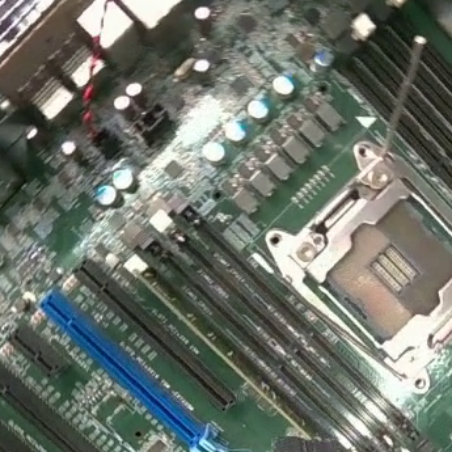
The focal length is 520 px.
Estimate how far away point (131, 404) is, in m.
0.233
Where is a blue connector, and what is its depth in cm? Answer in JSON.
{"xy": [195, 434], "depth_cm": 22.5}
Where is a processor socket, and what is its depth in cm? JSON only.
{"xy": [388, 261], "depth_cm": 23.5}
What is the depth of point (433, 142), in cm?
23.3
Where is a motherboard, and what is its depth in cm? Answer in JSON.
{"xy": [227, 267], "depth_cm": 23.1}
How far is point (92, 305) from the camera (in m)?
0.229
